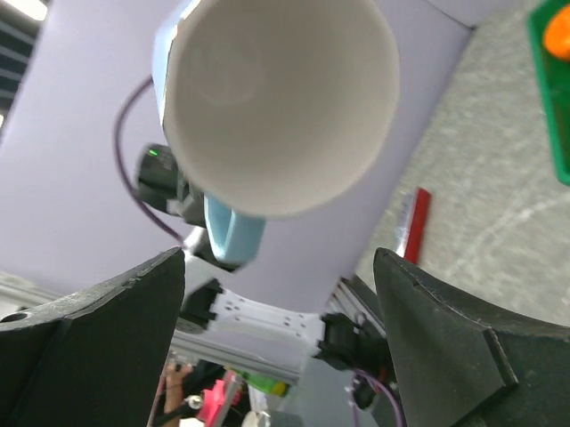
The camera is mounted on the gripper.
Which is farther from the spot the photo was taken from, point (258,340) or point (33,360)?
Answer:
Point (258,340)
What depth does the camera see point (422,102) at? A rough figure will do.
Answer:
90 centimeters
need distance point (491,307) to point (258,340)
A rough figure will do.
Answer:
91 centimeters
